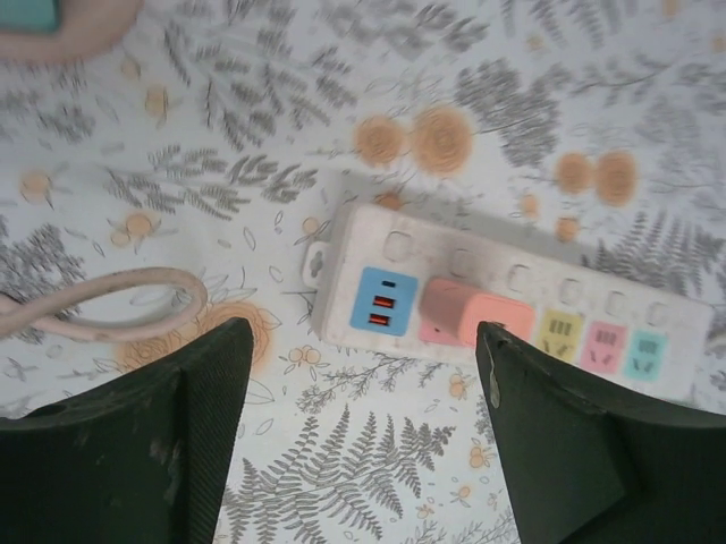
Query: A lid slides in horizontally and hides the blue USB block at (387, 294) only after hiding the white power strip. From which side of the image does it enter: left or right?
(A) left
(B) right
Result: (B)
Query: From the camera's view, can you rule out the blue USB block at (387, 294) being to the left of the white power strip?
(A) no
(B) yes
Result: (A)
